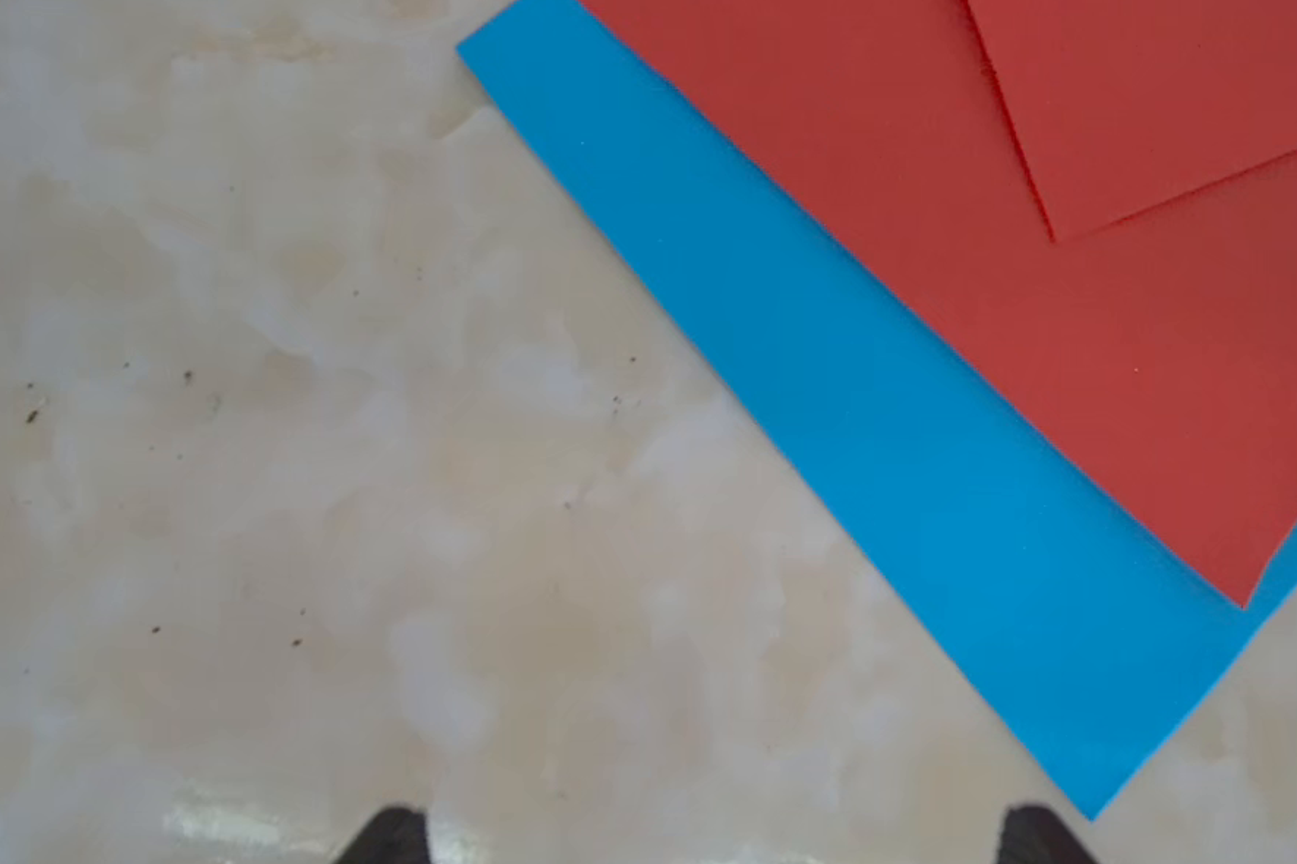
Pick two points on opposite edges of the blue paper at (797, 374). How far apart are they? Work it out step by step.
True size ≈ 18.4 cm
Edges: (483, 84), (1176, 724)
Size in the image = √((1176 − 483)² + (724 − 84)²) = 943 px
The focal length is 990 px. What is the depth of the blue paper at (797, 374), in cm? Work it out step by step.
Distance from the camera = focal length × true size / size in the image = 990 × 18.4 / 943 = 19.3 cm
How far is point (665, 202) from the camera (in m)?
0.201
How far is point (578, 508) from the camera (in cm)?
19.2
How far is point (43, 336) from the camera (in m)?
0.187
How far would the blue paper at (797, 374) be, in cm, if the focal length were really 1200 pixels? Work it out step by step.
Distance from the camera = focal length × true size / size in the image = 1200 × 18.4 / 943 = 23.4 cm
